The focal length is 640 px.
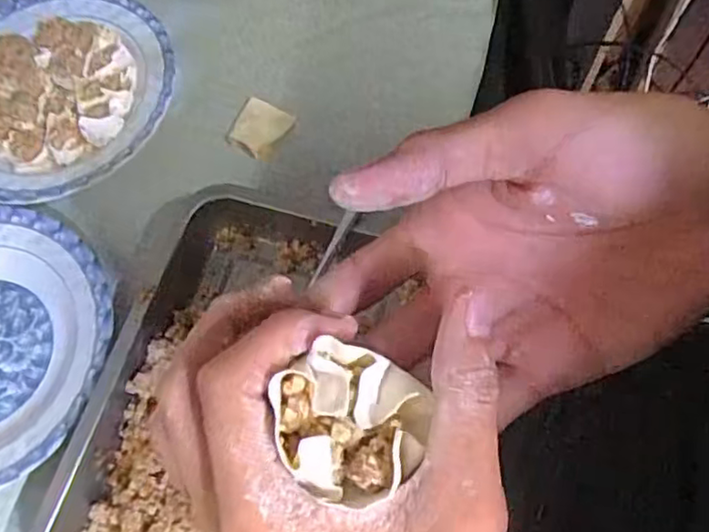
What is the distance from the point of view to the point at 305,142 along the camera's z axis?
55.0cm

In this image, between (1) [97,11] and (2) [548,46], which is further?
(2) [548,46]

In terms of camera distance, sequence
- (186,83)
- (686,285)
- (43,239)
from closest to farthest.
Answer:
1. (686,285)
2. (43,239)
3. (186,83)

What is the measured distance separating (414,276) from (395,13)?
0.440m

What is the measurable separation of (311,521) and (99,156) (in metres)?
0.433

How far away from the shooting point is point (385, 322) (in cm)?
22.7

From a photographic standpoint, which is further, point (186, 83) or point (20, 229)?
point (186, 83)

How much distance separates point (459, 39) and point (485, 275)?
0.420 meters

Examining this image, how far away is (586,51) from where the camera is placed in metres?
1.122

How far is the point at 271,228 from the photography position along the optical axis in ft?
1.675

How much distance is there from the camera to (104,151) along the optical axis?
1.744ft

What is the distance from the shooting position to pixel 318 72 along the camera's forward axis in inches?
22.56

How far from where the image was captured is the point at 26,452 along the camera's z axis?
436 mm

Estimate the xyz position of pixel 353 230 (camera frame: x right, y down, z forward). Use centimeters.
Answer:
(-0.1, -2.6, 47.1)

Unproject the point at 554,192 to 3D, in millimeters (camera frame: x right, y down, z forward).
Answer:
(61, -23, 197)

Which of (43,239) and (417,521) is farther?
(43,239)

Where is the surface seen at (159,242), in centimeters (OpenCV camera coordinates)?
(-16.0, -1.9, 52.7)

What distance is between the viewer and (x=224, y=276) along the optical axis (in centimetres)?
50.4

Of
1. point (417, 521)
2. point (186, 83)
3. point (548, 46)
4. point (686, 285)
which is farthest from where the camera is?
point (548, 46)

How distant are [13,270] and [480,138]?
443mm

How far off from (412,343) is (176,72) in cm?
42.2

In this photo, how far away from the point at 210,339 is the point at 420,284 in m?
0.075

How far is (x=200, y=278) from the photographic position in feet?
1.658
